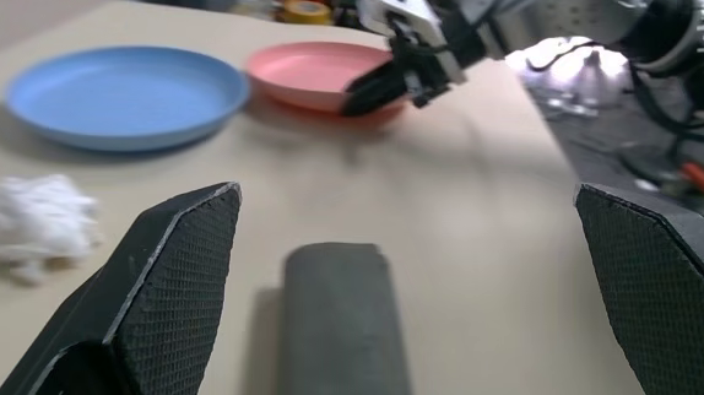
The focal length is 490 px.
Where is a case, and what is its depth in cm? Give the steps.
Location: (337, 352)
Opposite edges: (277, 345), (404, 345)
Apparent span = 404 − 277 = 127 px
Physical span ≈ 5.8 cm
Depth = focal length × physical span ÷ apparent span = 490 × 5.8 ÷ 127 = 22.4 cm
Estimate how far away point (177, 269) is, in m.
0.071
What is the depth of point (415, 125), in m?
0.485
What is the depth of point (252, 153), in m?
0.403
